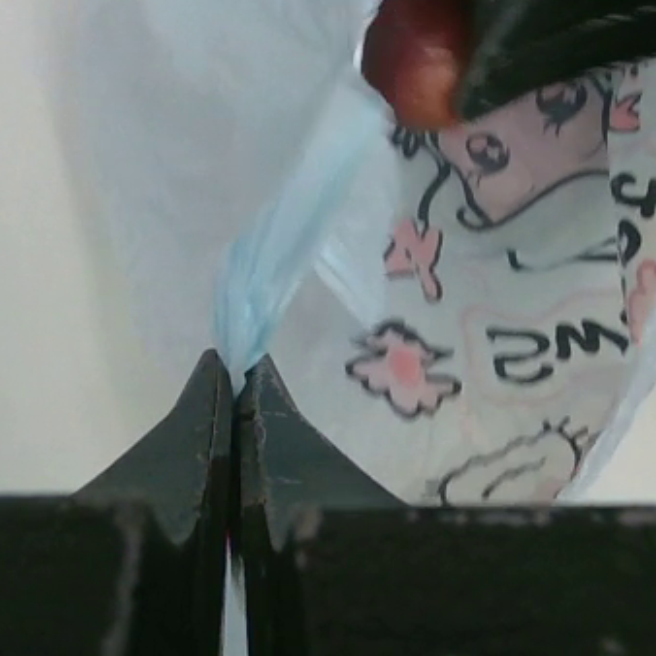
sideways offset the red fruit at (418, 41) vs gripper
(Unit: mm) right: 65
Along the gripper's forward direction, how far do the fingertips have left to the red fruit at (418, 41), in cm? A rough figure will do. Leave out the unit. 16
